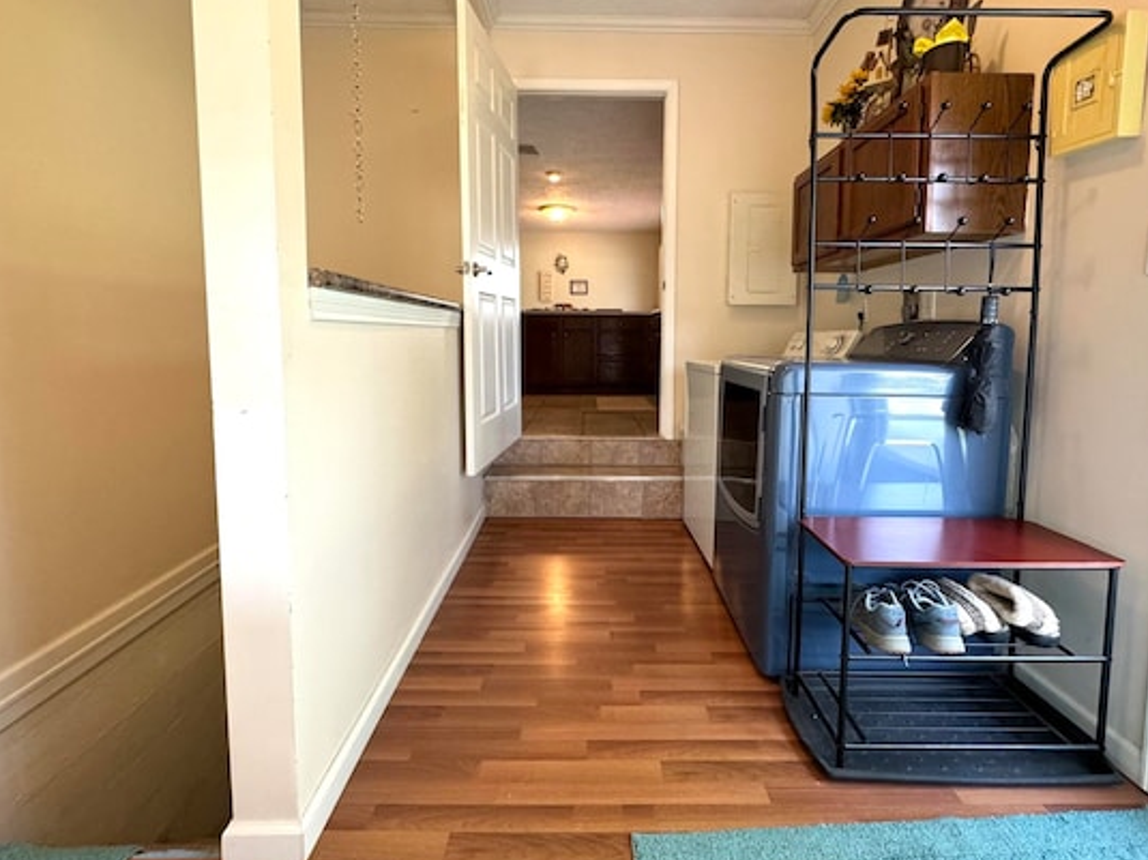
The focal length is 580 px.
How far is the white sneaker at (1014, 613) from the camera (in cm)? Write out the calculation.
Edge pixels: (969, 577), (1061, 637)
Physical size parallel to the image plane ≈ 24.7 cm
Size in pixels = sqrt((1061 - 969)^2 + (637 - 577)^2) = 110 px
Distance from the camera = focal length * physical size / size in pixels = 580 * 24.7 / 110 = 130.2 cm
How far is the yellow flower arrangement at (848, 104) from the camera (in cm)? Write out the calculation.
Edge pixels: (865, 68), (834, 128)
Physical size parallel to the image plane ≈ 24.8 cm
Size in pixels = sqrt((865 - 834)^2 + (128 - 68)^2) = 68 px
Distance from the camera = focal length * physical size / size in pixels = 580 * 24.8 / 68 = 211.5 cm
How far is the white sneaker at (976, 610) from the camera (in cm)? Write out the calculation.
Edge pixels: (935, 580), (1008, 633)
Physical size parallel to the image plane ≈ 20.2 cm
Size in pixels = sqrt((1008 - 935)^2 + (633 - 580)^2) = 90 px
Distance from the camera = focal length * physical size / size in pixels = 580 * 20.2 / 90 = 130.2 cm
